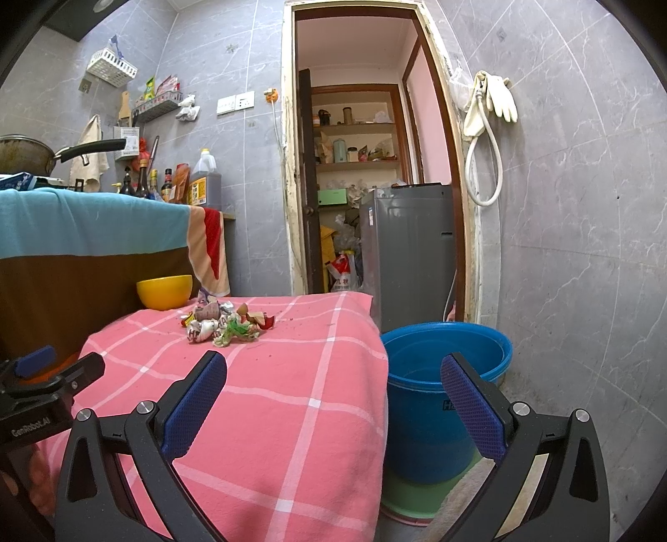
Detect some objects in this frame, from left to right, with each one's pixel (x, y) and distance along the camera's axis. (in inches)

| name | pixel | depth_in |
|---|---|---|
| dark glass bottle | [126, 188] | 28.8 |
| dark glass bottle | [142, 191] | 28.9 |
| dark glass bottle | [166, 189] | 33.5 |
| yellow bowl | [169, 292] | 17.9 |
| large plastic jug | [206, 165] | 30.2 |
| green box | [329, 196] | 78.7 |
| gray washing machine | [408, 249] | 51.3 |
| blue plastic bucket | [428, 442] | 13.6 |
| white rubber glove | [473, 126] | 28.0 |
| white rubber glove | [500, 99] | 22.0 |

